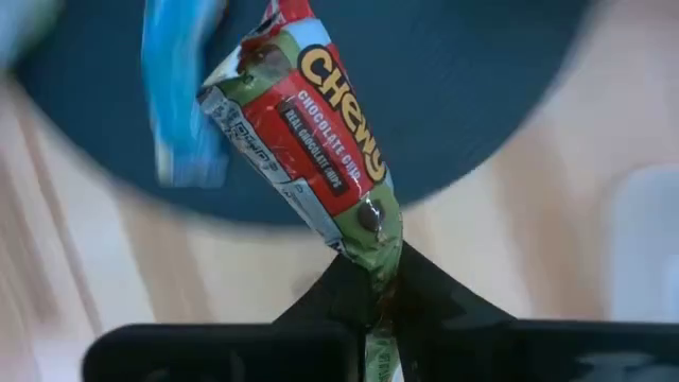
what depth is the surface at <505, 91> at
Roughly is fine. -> 20 centimeters
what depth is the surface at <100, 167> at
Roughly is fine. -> 22 centimeters
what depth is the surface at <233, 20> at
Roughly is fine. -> 20 centimeters
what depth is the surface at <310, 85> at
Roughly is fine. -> 7 centimeters
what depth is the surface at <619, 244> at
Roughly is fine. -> 20 centimeters
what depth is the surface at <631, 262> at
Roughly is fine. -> 20 centimeters
